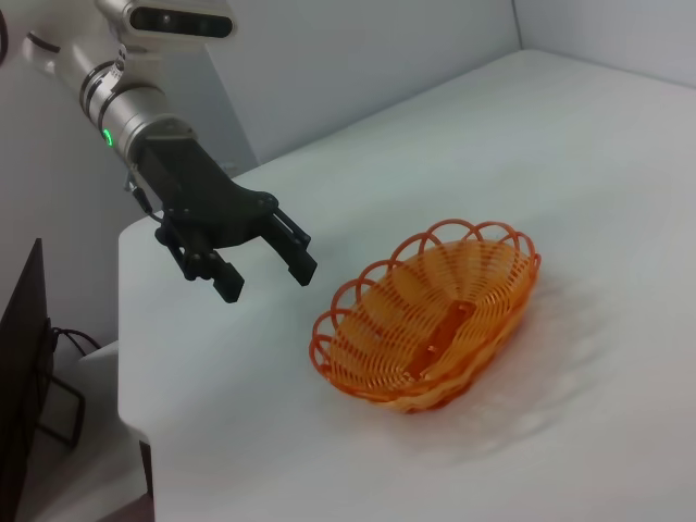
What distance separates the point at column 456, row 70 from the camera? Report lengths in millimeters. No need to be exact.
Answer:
Approx. 998 millimeters.
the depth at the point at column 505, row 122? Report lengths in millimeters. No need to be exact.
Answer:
Approx. 805 millimeters.
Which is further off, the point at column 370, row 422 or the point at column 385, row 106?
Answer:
The point at column 385, row 106.
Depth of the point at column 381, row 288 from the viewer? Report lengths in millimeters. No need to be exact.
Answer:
Approx. 560 millimeters.
